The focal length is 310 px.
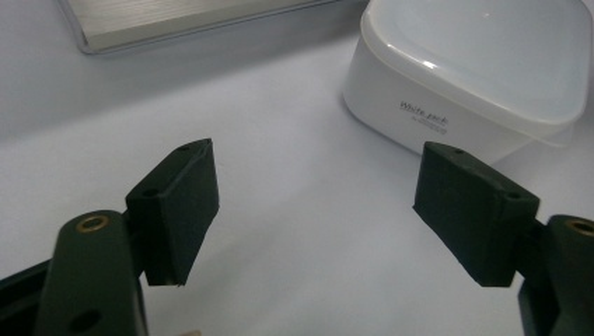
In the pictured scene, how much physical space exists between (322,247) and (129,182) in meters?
0.10

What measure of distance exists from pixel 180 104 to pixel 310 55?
0.10 metres

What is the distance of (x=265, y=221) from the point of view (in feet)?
0.49

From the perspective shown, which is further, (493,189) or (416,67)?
(416,67)

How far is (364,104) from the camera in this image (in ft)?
0.60

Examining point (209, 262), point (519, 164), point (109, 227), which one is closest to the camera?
point (109, 227)

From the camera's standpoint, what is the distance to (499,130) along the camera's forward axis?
0.15 meters

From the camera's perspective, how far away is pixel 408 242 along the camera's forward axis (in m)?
0.16

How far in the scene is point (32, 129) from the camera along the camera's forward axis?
15.1 centimetres

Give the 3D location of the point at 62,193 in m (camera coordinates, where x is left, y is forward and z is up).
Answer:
(0.107, 0.138, -0.012)

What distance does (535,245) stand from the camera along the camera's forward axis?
0.07 metres

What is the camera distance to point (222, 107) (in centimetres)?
18.2

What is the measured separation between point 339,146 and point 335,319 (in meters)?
0.10

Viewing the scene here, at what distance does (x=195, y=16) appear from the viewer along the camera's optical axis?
20.3 centimetres

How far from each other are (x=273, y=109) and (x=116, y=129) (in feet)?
0.29

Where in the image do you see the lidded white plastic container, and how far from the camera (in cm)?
(468, 77), 14.3 cm

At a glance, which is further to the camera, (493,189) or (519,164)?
(519,164)

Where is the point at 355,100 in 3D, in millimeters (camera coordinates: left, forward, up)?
(-36, 188, 42)
